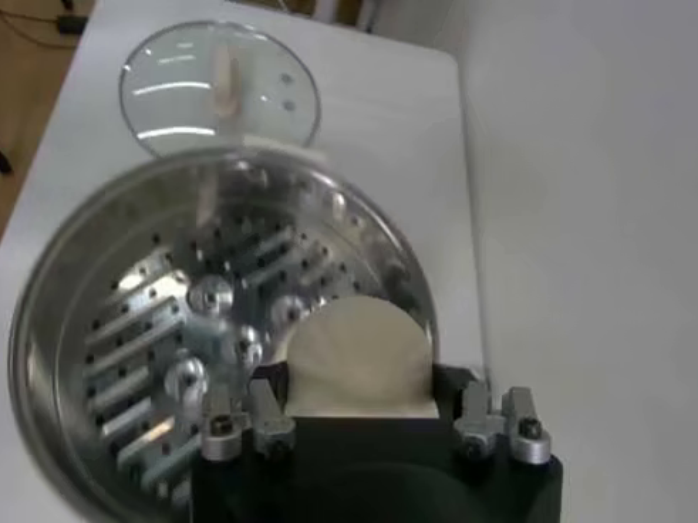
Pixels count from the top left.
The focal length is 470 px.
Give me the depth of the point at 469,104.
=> 77.7 cm.
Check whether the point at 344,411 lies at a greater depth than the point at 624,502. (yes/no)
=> No.
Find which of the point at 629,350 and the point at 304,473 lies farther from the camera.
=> The point at 629,350.
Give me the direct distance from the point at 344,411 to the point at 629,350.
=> 28.2 cm.
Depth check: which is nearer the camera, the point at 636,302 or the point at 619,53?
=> The point at 636,302.
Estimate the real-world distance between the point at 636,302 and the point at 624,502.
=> 16.0 cm.
